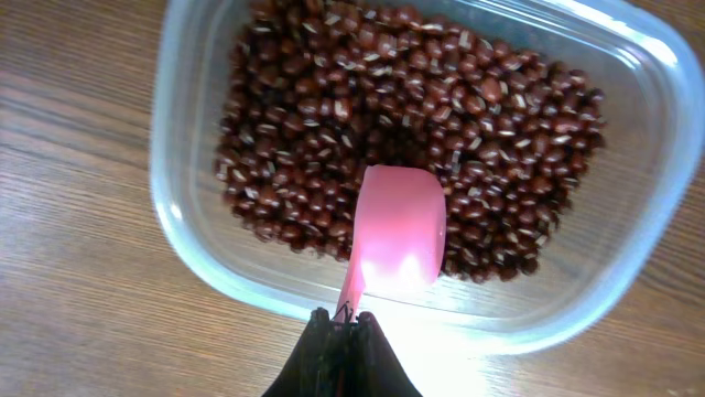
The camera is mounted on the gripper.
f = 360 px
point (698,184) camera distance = 191 mm
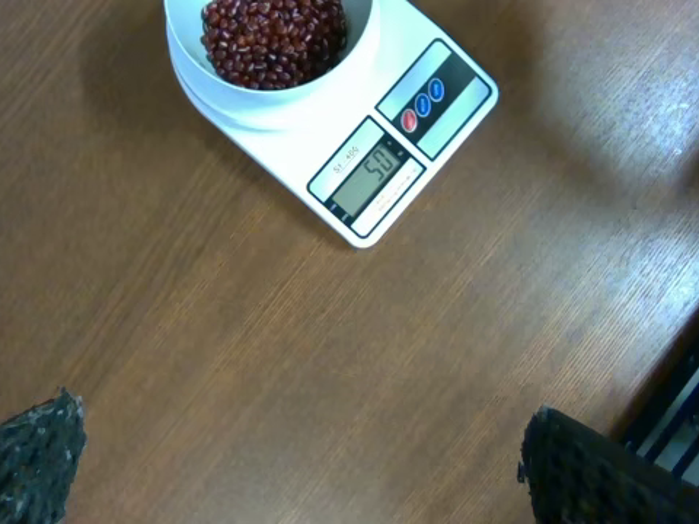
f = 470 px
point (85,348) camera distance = 330 mm
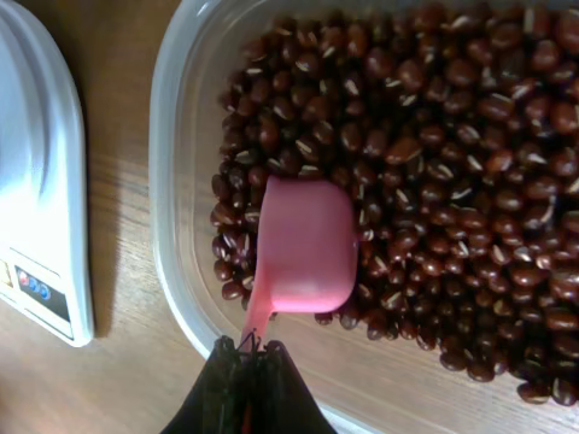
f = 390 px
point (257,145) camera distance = 114 mm
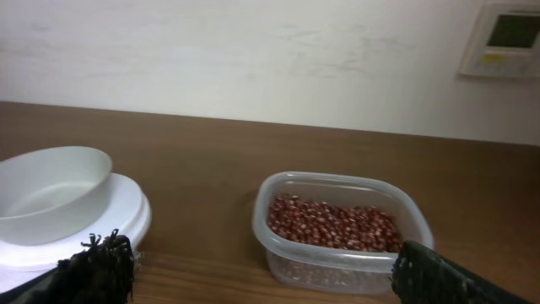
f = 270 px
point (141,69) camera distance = 598 mm
